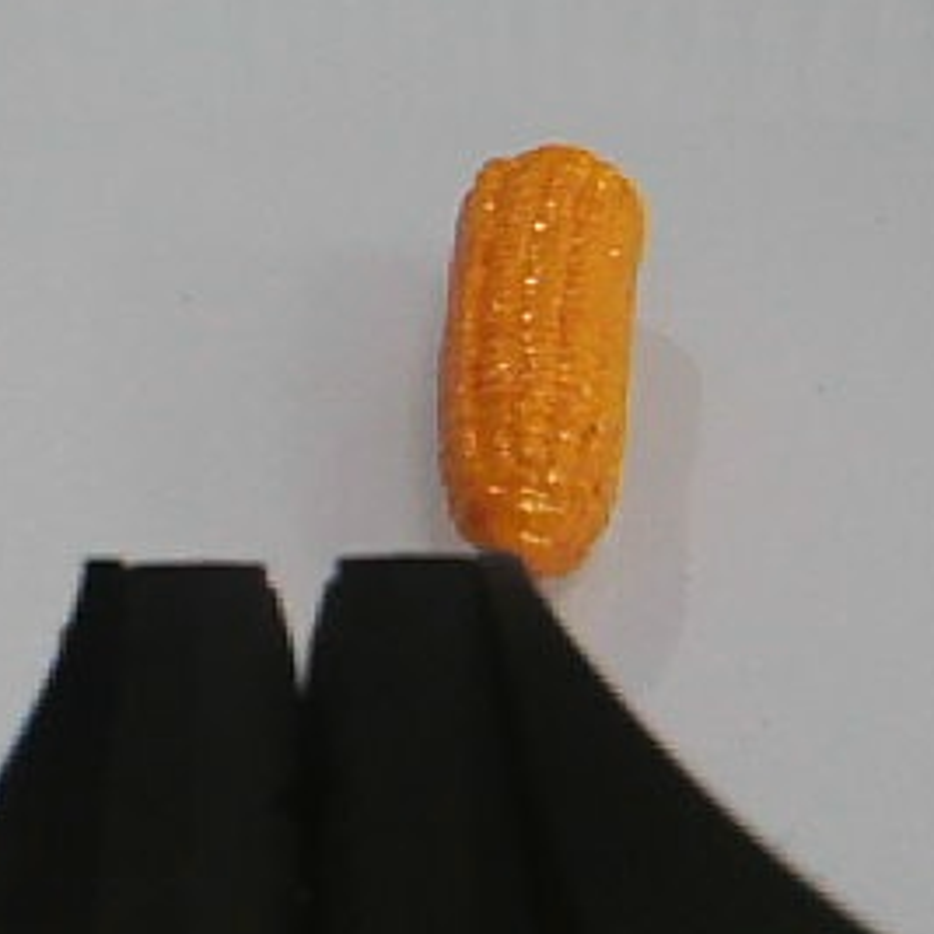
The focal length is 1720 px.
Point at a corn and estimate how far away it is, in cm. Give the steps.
Location: (540, 323)
Opposite edges: (446, 349), (627, 365)
Apparent size = sqrt((627 - 446)^2 + (365 - 349)^2) = 182 px
True size: about 3.9 cm
Distance from the camera = focal length * true size / apparent size = 1720 * 3.9 / 182 = 36.9 cm
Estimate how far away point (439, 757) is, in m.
0.094
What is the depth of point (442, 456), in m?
0.365
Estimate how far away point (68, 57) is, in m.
0.595
